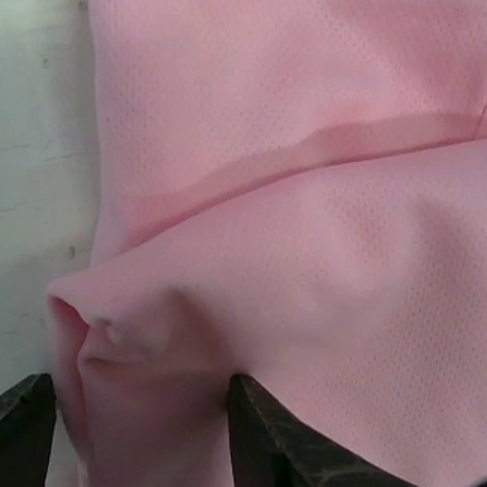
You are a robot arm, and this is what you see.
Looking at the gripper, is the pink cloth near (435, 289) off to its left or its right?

right

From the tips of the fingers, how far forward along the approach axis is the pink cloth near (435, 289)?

1.2 cm

